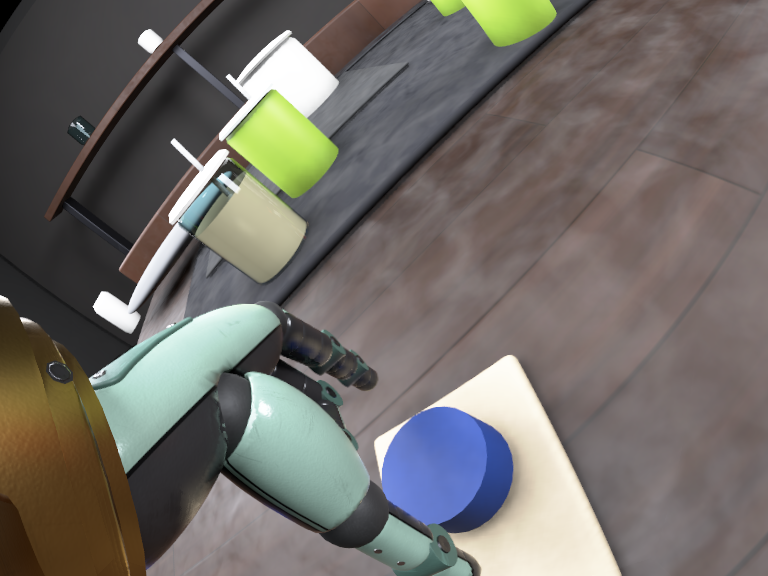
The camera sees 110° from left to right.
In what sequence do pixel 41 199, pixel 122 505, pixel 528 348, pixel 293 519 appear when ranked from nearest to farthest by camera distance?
pixel 122 505
pixel 293 519
pixel 528 348
pixel 41 199

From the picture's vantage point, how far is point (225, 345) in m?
0.081

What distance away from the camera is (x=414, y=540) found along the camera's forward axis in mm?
86

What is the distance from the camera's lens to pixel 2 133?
1.469 meters

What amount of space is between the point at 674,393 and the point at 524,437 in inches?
2.61

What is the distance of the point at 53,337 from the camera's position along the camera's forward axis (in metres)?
1.857

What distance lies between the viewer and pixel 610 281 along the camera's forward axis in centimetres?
17.5

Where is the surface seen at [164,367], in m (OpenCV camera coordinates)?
(-0.040, 0.014, 0.064)

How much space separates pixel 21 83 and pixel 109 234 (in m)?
1.151

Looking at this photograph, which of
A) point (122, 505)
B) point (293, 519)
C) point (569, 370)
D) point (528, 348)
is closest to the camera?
point (122, 505)

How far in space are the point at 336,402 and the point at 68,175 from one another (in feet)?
7.050

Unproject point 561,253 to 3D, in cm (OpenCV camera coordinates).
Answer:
(9.8, -1.9, 20.6)

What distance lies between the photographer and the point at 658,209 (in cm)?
17.3

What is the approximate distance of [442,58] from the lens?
0.498 meters

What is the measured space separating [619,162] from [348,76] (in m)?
0.809

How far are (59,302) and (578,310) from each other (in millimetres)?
2997

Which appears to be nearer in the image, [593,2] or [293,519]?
[293,519]

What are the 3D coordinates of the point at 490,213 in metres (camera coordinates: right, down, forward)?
(0.074, -0.052, 0.266)

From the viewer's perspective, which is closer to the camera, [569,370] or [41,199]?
[569,370]

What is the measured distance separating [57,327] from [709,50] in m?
2.943

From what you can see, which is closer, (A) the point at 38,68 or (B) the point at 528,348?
(B) the point at 528,348

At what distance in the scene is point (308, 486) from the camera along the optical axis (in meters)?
0.072

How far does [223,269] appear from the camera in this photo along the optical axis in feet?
1.992
